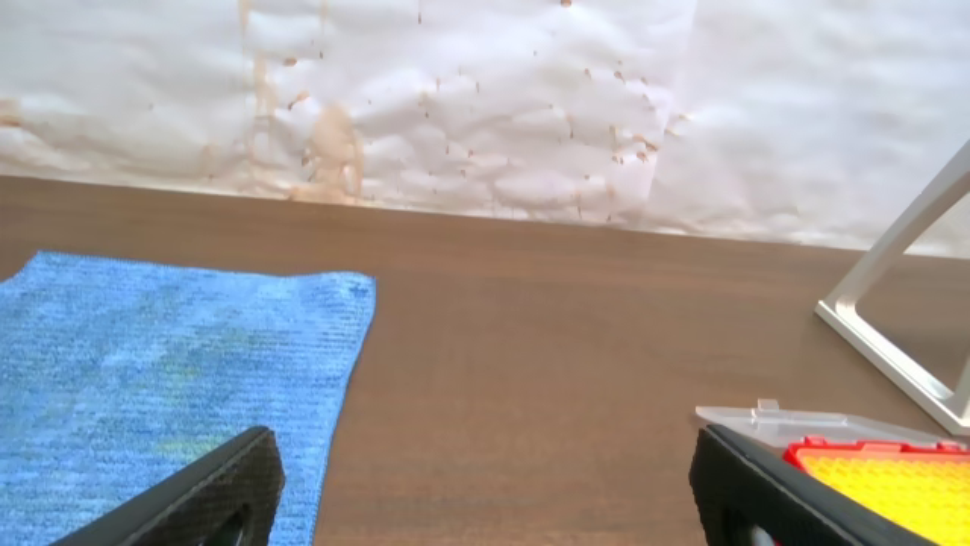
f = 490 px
**Question:** How much higher or lower than the tool line is the tip box at pixel (870, 470), as seen by the wrist camera?
1: up 14.1 centimeters
2: down 14.1 centimeters
**Answer:** 2

**Question:** The gripper needs to line up with the tip box at pixel (870, 470); what side-to-side move does that take?
1: right 20.9 centimeters
2: left 20.9 centimeters
**Answer:** 1

**Question:** what's the side-to-side gap from the fingers to the cloth at pixel (152, 364)
1: left 23.1 centimeters
2: right 23.1 centimeters
**Answer:** 1

